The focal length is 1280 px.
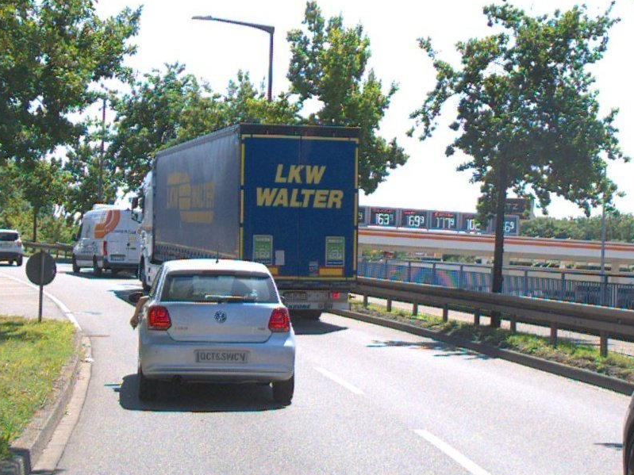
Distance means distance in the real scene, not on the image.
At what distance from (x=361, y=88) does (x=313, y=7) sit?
2606 mm

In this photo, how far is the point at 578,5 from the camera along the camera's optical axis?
25239 millimetres

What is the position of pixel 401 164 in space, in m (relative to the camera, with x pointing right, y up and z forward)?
(2.44, 2.03, 37.30)

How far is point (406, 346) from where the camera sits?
21.7 metres

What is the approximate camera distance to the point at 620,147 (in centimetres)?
2314

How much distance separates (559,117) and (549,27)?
1.99 meters

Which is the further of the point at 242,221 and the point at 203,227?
the point at 203,227

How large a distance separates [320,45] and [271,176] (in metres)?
10.7

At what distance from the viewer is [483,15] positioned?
2377 centimetres

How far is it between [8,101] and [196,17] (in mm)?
21730

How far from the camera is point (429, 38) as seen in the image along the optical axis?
25151mm

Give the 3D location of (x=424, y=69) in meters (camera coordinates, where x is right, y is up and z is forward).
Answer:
(2.20, 3.28, 26.34)

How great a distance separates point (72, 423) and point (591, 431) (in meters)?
4.71

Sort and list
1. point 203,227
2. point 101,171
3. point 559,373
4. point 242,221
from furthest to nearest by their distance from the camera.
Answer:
point 101,171
point 203,227
point 242,221
point 559,373

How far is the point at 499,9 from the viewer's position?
2409 cm

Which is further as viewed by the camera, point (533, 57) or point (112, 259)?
point (112, 259)

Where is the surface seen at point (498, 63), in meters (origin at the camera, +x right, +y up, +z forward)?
(3.45, 3.17, 24.57)

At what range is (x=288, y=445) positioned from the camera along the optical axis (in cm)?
1045

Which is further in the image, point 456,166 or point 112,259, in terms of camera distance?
point 112,259

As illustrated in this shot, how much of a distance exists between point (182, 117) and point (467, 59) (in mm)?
34089

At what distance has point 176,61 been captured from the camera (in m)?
60.3

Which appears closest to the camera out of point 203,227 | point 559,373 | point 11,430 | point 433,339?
point 11,430

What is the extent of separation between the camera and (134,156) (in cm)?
6140
